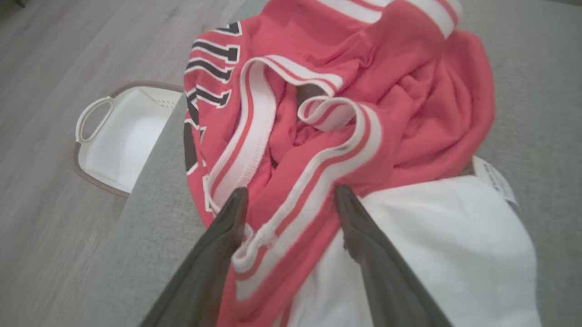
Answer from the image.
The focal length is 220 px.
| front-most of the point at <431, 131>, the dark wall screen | not in frame |
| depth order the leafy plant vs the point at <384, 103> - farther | no leafy plant in this image |
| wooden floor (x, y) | <54, 55> |
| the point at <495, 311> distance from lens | 8.5 centimeters |
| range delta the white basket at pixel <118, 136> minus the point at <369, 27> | 36.6 centimeters |
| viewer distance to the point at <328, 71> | 12.8 centimeters |
